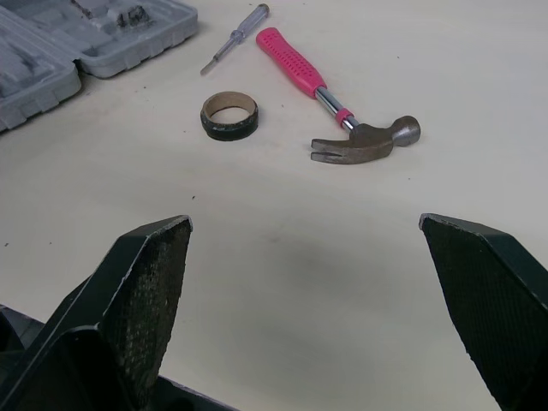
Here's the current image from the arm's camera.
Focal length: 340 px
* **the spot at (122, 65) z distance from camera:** 11in.
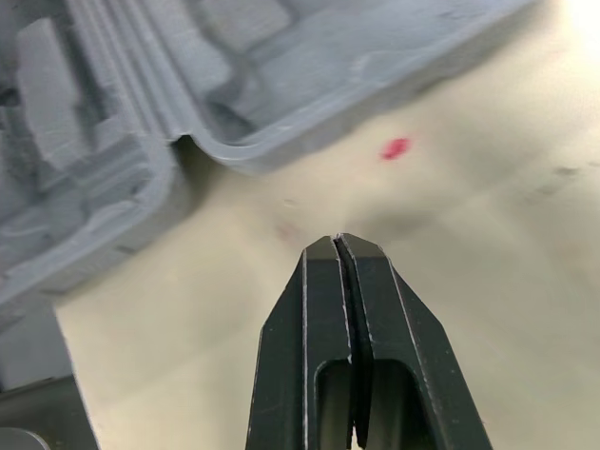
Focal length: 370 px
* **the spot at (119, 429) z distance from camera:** 4in.
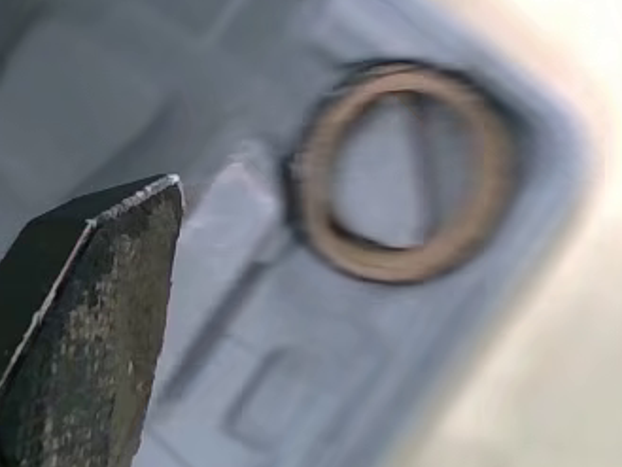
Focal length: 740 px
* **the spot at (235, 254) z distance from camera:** 5in.
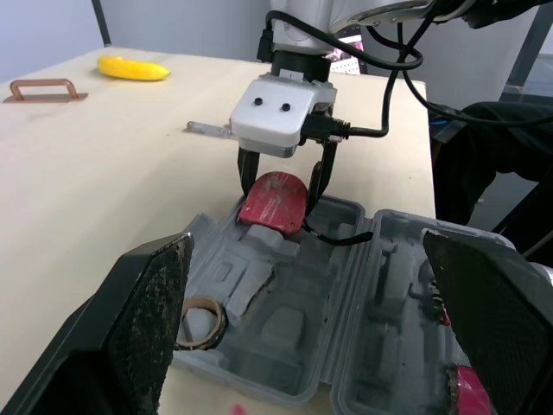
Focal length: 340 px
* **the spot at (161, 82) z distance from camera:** 26in.
